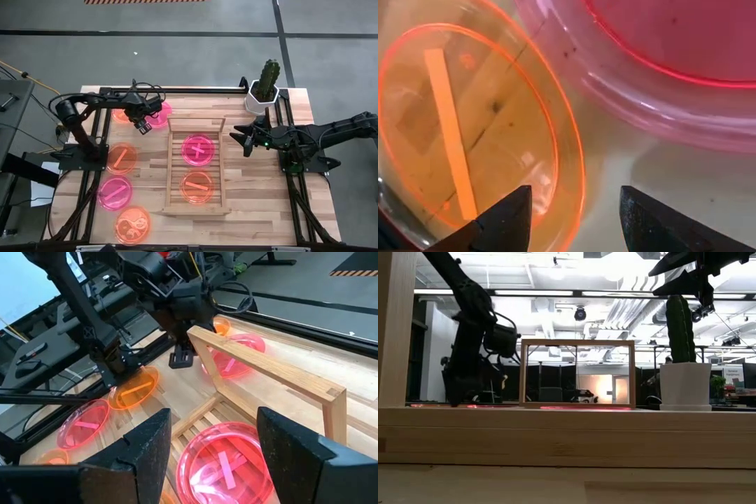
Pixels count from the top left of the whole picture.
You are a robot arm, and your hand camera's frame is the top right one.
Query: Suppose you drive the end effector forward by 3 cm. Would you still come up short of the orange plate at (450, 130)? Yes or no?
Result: Yes.
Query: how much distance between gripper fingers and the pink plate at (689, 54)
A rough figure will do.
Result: Approx. 6 cm.
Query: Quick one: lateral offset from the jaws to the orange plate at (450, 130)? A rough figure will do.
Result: 7 cm to the left.
